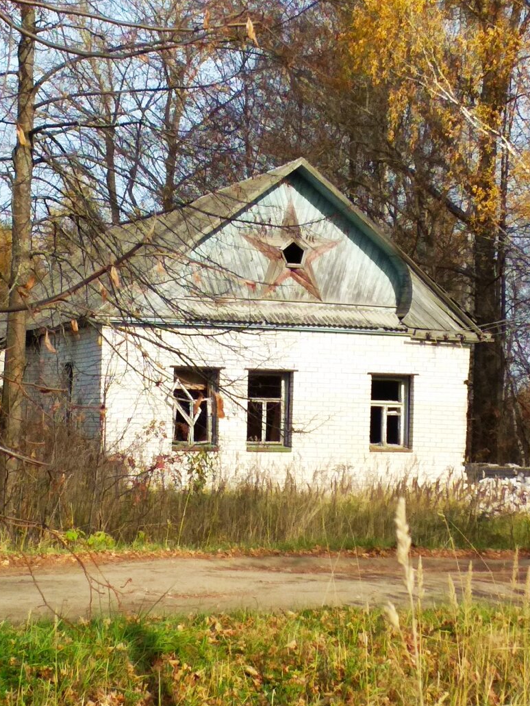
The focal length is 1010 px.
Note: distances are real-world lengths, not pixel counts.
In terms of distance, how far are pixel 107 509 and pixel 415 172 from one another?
18.1 metres

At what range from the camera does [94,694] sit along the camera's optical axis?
579 centimetres

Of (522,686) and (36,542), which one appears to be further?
(36,542)

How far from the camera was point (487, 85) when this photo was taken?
81.7ft

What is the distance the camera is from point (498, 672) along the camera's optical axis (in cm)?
608

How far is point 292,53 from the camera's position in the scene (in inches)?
298

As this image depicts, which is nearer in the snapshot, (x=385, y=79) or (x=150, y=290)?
(x=150, y=290)

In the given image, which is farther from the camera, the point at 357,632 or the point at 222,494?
the point at 222,494

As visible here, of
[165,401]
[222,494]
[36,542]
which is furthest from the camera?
[222,494]

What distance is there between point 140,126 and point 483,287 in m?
22.6

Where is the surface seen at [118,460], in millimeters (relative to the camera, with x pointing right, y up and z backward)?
(-1891, -1396, -13033)

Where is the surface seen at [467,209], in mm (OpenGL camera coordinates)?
(5816, 4123, -28957)

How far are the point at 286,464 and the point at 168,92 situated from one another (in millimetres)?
13769

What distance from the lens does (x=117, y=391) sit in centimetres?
1857

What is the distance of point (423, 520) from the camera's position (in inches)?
553

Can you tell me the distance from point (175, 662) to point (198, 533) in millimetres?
6664

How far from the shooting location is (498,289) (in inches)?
1155

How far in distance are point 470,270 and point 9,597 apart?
77.6 ft

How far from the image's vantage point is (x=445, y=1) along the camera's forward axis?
83.6 feet

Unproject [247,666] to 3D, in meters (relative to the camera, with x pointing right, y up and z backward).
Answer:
(-0.11, -1.98, -6.34)

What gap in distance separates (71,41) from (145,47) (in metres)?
3.15

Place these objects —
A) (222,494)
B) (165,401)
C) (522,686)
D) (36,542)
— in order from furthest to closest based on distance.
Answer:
(222,494), (36,542), (165,401), (522,686)

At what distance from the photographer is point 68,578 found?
954 cm
